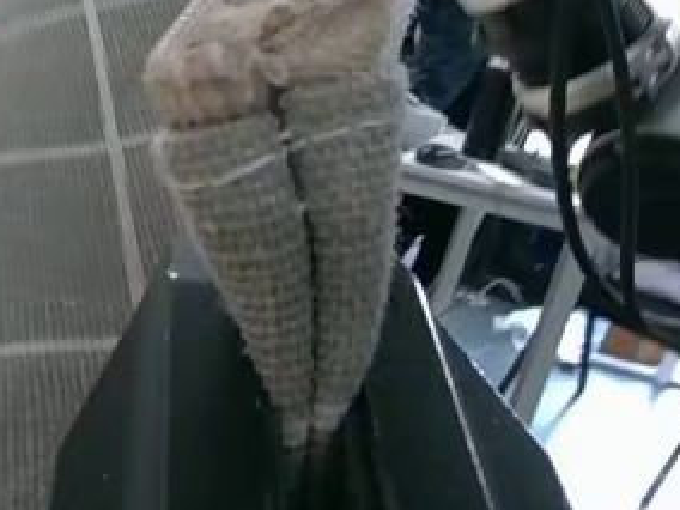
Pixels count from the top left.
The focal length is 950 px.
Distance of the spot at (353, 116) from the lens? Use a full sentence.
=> The depth of the spot at (353, 116) is 0.063 m.
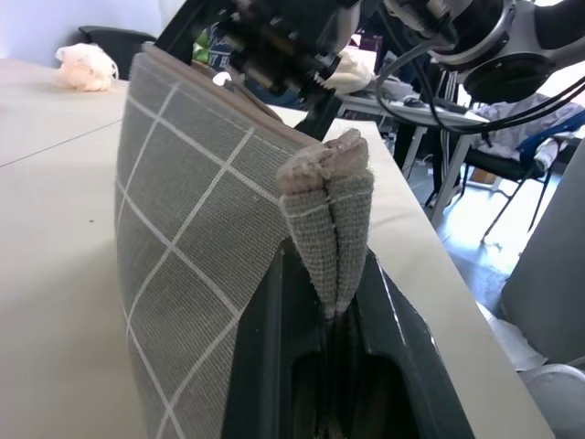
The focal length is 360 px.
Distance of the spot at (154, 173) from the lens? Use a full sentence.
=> The depth of the spot at (154, 173) is 0.151 m.
